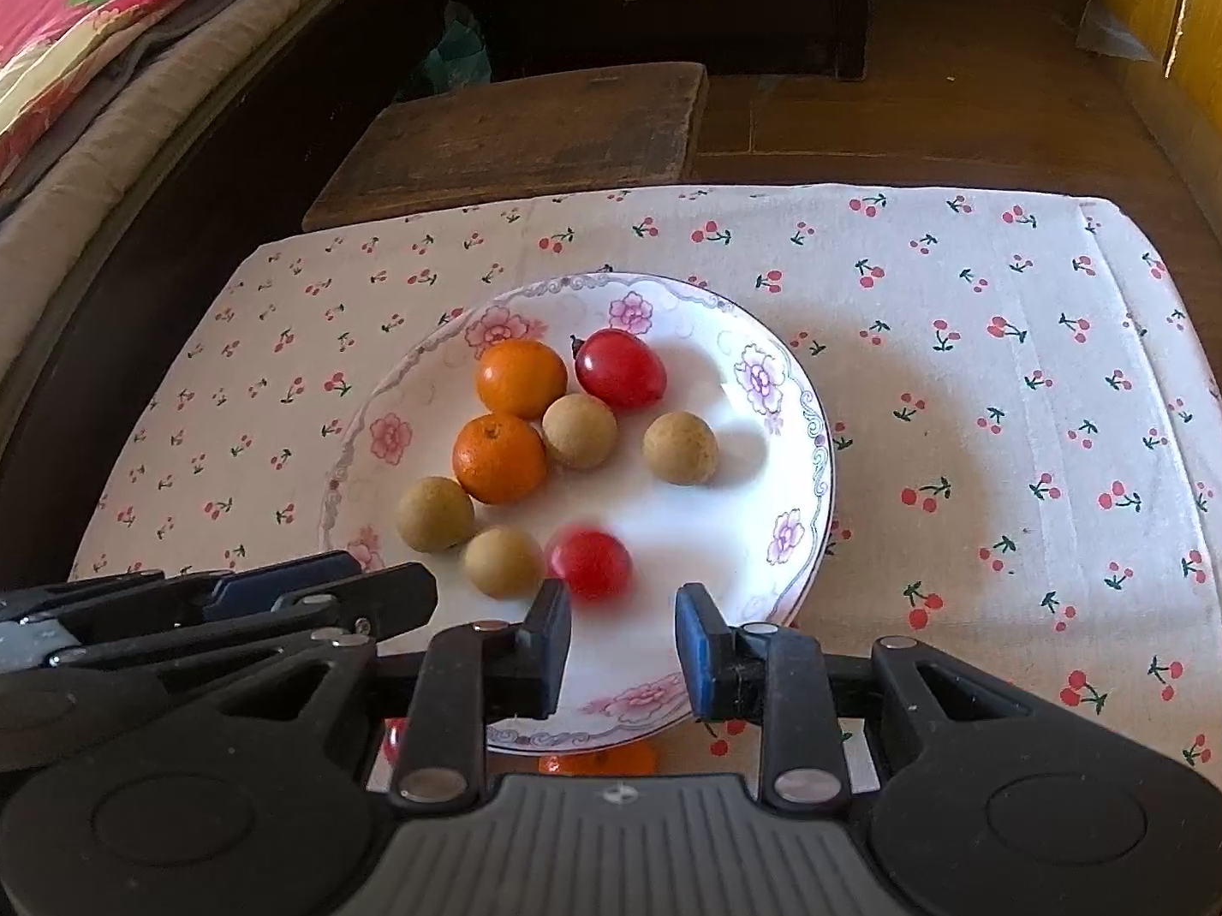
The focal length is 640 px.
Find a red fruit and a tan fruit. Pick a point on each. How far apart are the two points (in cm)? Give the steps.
Red fruit: at (590, 562), depth ≈ 20.1 cm
Tan fruit: at (504, 561), depth ≈ 20.3 cm
Gap in the image plane ≈ 2.8 cm
Depth gap = 20.3 - 20.1 = 0.2 cm
Distance = sqrt(gap in the image plane^2 + depth gap^2) = sqrt(2.8^2 + 0.2^2) = 2.8 cm
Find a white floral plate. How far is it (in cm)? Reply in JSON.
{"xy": [794, 402], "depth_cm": 20.6}
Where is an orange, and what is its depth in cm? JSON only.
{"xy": [601, 759], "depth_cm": 16.9}
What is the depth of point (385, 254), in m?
0.353
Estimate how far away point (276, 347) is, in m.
0.332
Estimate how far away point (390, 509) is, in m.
0.237
